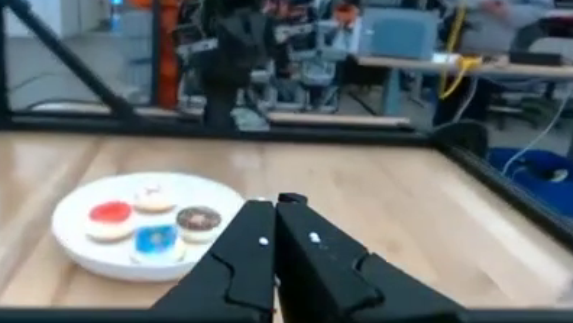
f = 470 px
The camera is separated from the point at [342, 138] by 764 millimeters.
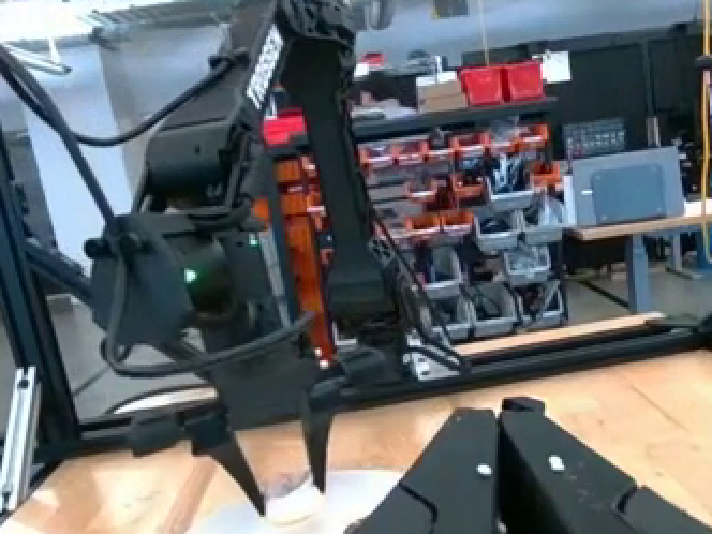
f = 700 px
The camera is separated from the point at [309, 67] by 666 millimeters.
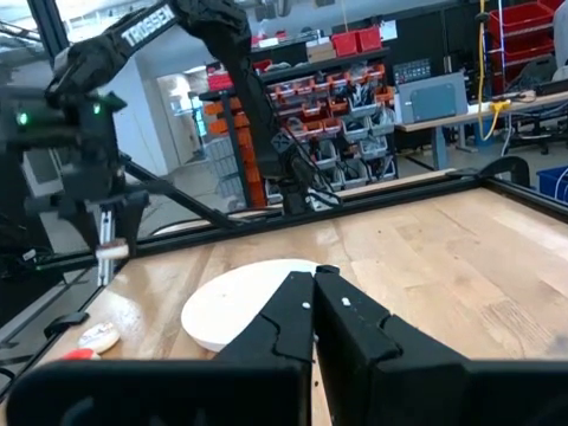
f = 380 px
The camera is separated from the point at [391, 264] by 517 millimeters.
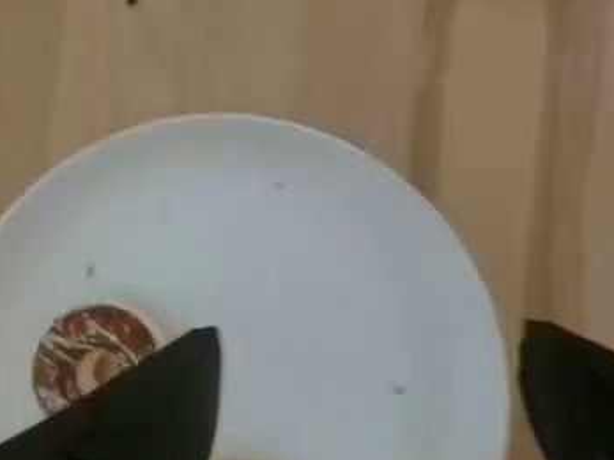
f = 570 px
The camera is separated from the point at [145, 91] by 221 millimeters.
